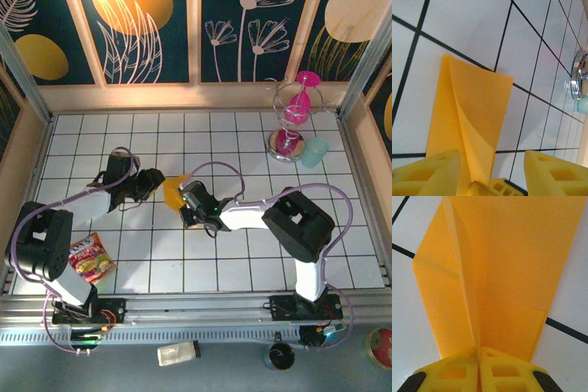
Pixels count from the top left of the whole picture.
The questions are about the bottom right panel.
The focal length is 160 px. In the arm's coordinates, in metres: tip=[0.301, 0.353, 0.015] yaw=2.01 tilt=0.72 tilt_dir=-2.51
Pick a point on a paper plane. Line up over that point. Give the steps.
Paper plane: pixel (507, 270)
Where the gripper would land: (479, 354)
Error right in the image ≈ 0.020 m
Error up in the image ≈ 0.049 m
Image right, in the arm's axes = (cos(yaw), sin(yaw)) = (cos(2.01), sin(2.01)) = (-0.425, 0.905)
Image up, in the arm's axes = (-sin(yaw), cos(yaw)) = (-0.905, -0.425)
Move = error right × image right + error up × image up = 0.020 × (-0.425, 0.905) + 0.049 × (-0.905, -0.425) = (-0.053, -0.003) m
Target = tip + move = (0.301, 0.353) + (-0.053, -0.003) = (0.248, 0.350) m
Length of the move = √((-0.053)² + (-0.003)²) = 0.053 m
Lined up before the move (within 0.02 m)? 0.053 ≥ 0.02, so no
